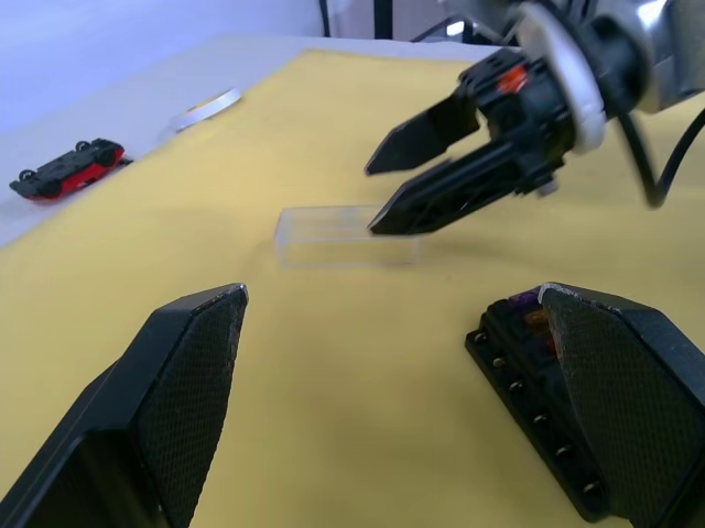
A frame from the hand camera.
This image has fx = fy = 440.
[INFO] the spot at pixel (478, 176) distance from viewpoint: 202 millimetres
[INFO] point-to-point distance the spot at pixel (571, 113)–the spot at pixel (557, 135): 10 millimetres
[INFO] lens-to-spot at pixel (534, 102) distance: 192 millimetres
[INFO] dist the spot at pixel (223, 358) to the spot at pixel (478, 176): 156 millimetres
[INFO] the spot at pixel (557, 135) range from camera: 195 millimetres
